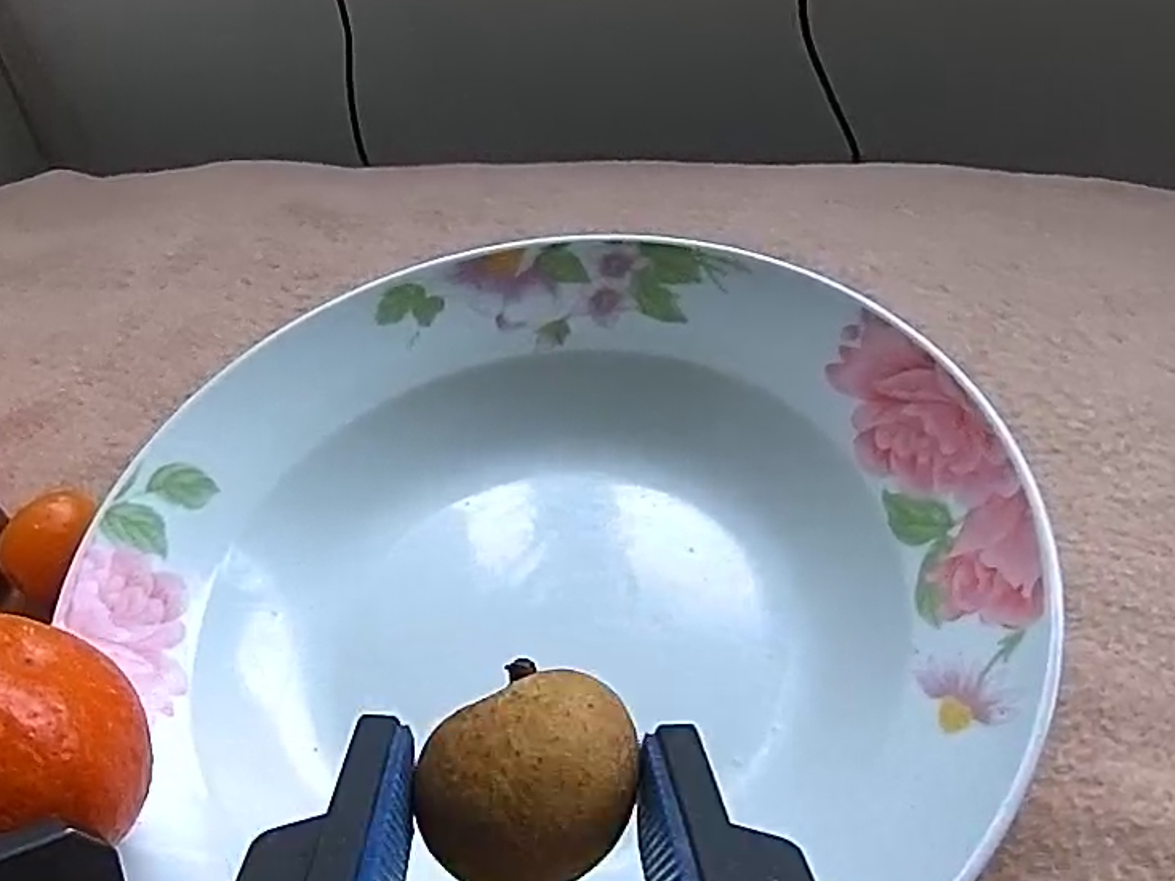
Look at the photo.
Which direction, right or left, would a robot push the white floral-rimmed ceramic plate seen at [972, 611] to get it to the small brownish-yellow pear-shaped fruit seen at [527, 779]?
left
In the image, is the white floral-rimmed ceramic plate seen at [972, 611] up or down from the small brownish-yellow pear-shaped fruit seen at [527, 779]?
up
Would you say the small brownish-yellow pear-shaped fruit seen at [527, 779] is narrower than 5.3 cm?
yes
